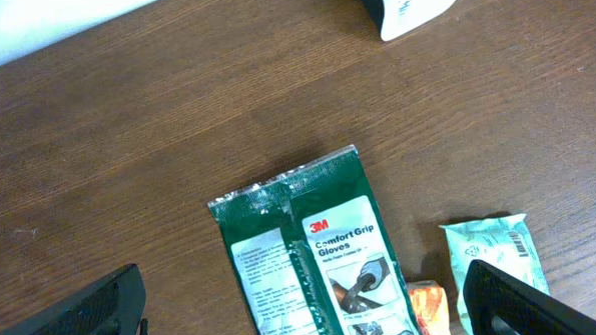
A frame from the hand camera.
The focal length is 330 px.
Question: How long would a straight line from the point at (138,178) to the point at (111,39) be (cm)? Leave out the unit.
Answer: 14.7

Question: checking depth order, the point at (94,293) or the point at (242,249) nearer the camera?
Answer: point at (94,293)

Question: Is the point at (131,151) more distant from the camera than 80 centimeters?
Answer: nope

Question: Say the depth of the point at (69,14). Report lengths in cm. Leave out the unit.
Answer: 31.3

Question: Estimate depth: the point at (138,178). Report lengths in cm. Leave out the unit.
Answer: 31.2

